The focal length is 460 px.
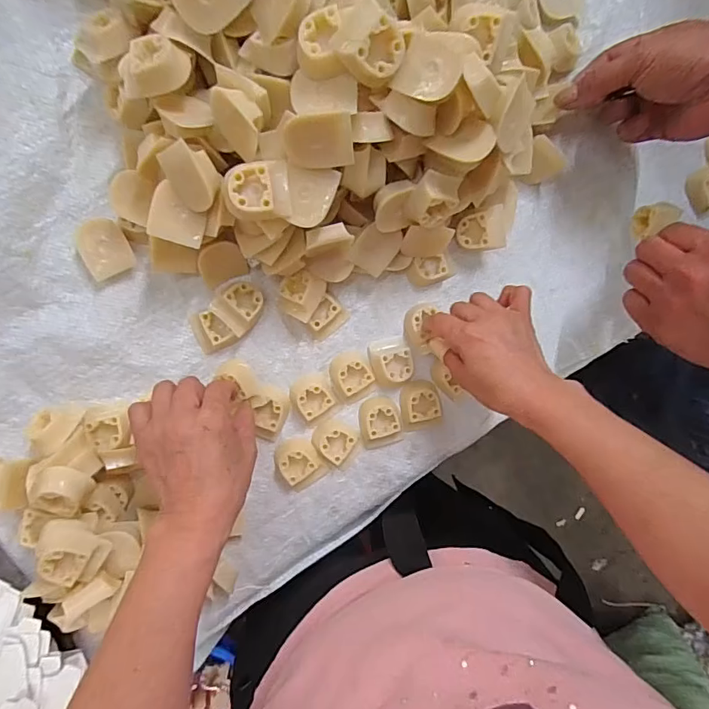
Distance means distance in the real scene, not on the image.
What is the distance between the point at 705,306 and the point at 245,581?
44.6 cm

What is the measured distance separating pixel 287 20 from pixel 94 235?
225 mm

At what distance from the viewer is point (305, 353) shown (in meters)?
0.435

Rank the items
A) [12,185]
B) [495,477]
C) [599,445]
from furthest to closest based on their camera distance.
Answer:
[495,477] > [12,185] > [599,445]

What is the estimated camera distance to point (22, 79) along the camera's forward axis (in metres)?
0.379

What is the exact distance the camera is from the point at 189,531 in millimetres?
302

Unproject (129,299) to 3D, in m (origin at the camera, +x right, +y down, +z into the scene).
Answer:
(-0.199, -0.049, 0.410)

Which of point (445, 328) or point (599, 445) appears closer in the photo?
point (599, 445)

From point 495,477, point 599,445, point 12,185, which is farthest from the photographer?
point 495,477

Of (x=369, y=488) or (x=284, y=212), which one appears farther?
(x=369, y=488)

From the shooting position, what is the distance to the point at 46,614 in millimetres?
385

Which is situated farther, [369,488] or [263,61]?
[369,488]

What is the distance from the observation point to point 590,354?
0.472 metres

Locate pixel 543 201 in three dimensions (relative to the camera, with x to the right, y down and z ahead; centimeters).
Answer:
(18.5, -15.0, 45.4)

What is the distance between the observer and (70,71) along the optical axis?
1.287 ft

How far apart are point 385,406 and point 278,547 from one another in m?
0.171

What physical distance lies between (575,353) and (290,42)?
0.372m

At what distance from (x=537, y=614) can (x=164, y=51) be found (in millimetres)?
440

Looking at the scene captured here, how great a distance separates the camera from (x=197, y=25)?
32.5cm

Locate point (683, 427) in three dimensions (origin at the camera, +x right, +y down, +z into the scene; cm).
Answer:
(36.8, 8.2, 51.8)

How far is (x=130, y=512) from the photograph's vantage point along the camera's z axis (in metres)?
0.411

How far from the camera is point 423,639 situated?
0.244 m

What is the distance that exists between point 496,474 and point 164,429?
1.059 metres
